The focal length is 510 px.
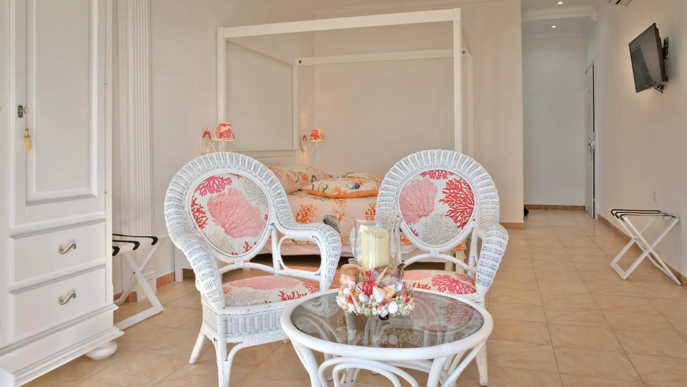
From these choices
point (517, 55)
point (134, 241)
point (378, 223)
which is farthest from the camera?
point (517, 55)

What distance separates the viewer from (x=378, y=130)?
251 inches

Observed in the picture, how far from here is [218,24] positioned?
430cm

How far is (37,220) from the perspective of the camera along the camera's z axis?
2012 millimetres

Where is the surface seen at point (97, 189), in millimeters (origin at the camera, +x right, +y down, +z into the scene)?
(-1100, -20, 2307)

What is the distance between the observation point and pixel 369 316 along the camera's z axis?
147 centimetres

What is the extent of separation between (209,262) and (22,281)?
72 cm

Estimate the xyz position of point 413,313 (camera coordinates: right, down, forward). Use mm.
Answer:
(207, 353, 1518)

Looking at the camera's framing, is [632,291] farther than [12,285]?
Yes

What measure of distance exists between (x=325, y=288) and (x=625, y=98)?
4.56 metres

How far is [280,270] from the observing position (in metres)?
2.36

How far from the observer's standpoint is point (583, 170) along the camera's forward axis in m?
7.92

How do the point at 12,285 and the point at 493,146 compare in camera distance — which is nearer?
the point at 12,285

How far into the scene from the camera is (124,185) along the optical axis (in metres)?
3.27

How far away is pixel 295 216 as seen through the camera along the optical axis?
4098 mm

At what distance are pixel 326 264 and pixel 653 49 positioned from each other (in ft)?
11.2

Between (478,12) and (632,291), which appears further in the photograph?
(478,12)

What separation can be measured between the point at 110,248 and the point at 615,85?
5.46m

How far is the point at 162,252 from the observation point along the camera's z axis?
3693mm

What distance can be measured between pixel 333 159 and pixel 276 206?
13.6 feet

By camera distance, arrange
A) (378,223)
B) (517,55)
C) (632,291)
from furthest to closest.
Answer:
(517,55) → (632,291) → (378,223)

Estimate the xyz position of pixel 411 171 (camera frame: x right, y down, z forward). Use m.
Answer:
(0.34, -0.11, 2.55)

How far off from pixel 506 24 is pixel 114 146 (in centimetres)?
475
